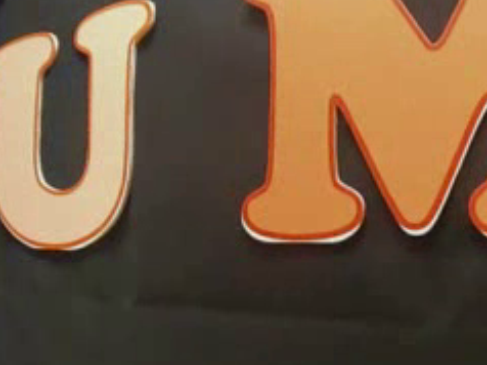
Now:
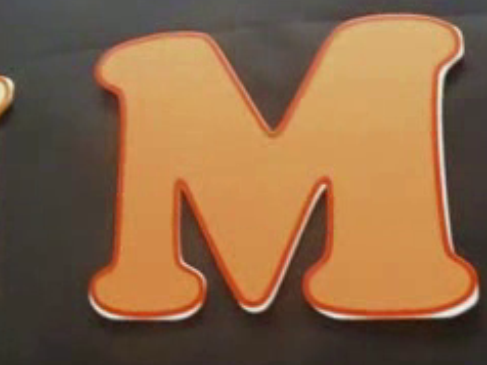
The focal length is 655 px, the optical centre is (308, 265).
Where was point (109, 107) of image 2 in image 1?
[257, 24]
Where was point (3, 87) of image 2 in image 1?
[144, 9]
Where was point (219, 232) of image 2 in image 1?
[378, 150]
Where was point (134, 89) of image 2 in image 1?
[282, 4]
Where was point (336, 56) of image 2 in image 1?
out of view
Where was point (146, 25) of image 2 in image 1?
out of view
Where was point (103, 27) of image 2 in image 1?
out of view
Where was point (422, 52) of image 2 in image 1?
out of view
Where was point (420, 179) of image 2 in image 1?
out of view
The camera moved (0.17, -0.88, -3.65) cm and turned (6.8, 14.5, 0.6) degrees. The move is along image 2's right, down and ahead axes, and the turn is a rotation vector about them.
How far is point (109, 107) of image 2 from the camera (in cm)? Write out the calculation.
In image 1: (257, 24)
Lens distortion: too large to triangulate
Depth by eye ≈ 61.6 cm
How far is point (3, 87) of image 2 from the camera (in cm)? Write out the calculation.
In image 1: (144, 9)
Lens distortion: too large to triangulate
Depth by eye ≈ 65.1 cm
